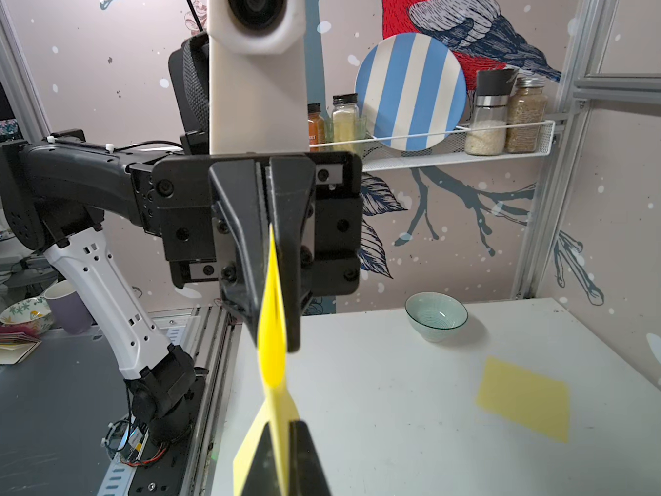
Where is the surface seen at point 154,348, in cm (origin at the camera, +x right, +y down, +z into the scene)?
(-25.3, 13.5, 43.8)

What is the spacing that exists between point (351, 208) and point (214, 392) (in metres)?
0.541

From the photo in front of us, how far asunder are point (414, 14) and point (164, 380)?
0.700 meters

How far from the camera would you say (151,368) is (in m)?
0.429

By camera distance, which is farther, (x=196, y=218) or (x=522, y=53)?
(x=522, y=53)

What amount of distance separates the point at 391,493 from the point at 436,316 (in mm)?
350

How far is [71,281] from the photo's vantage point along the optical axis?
37.6 centimetres

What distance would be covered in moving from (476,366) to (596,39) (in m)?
0.575

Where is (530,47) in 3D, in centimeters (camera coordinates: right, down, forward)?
(36.1, -34.3, 66.5)

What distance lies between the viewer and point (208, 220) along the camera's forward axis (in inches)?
6.03

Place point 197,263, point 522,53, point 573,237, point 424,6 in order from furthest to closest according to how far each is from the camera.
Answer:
point 573,237 > point 522,53 > point 424,6 > point 197,263

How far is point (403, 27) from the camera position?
2.024 ft

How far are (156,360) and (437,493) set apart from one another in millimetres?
413

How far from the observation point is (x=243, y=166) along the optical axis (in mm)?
137

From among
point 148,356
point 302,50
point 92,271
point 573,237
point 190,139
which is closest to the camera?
point 302,50

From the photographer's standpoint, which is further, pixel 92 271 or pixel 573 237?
pixel 573 237

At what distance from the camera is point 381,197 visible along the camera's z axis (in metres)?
0.748

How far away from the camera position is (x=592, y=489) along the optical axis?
46.8cm

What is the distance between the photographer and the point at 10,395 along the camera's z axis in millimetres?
545

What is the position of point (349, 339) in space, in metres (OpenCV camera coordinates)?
(0.035, 0.178, 0.697)

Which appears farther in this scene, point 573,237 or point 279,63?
point 573,237

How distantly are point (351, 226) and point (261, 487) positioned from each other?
122 millimetres

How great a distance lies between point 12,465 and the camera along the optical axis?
17.40 inches
